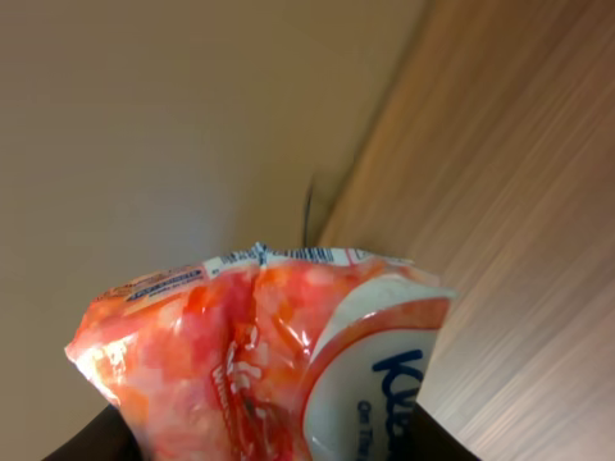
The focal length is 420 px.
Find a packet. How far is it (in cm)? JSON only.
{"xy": [253, 351], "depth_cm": 6.9}
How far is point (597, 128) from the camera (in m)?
0.286
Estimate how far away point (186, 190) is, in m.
0.351
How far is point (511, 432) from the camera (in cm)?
33.4
